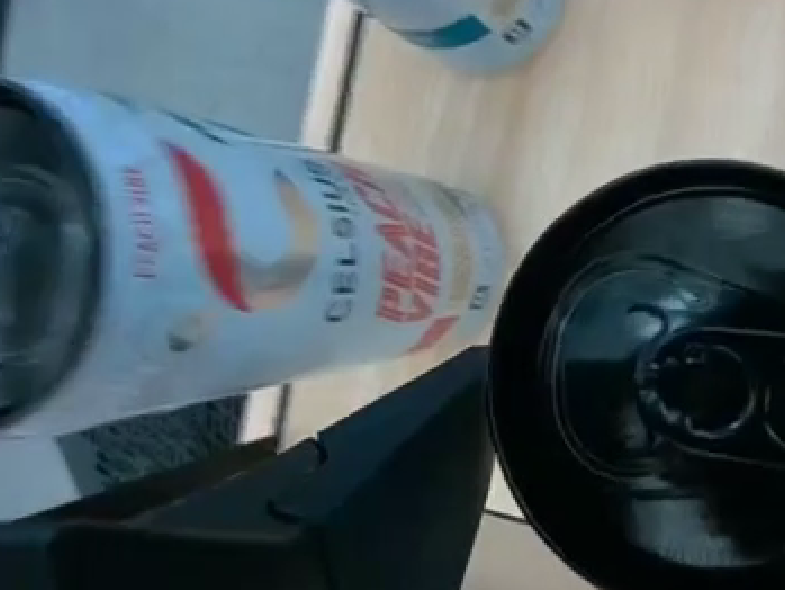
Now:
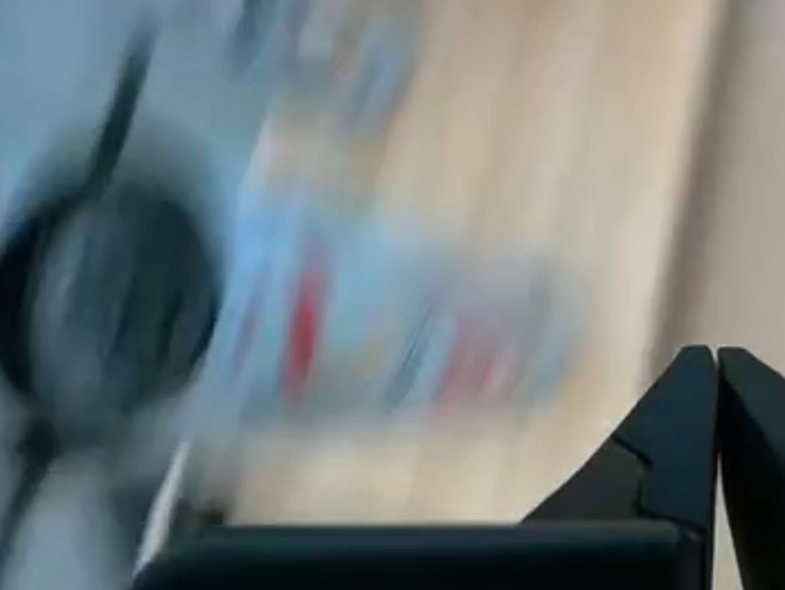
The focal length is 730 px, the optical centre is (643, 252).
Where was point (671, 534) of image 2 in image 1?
on the gripper
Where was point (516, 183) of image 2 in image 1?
hidden
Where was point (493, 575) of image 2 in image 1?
on the gripper
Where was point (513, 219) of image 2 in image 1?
hidden
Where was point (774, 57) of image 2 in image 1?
out of view
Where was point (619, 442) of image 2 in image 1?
on the gripper
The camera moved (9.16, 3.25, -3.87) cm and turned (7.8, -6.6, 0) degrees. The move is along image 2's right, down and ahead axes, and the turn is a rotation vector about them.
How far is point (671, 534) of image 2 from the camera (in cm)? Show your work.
In image 1: it moves with the camera, so can't triangulate
Depth ≈ 3.5 cm
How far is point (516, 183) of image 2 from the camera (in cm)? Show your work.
In image 1: hidden, so can't triangulate
Depth ≈ 27.0 cm
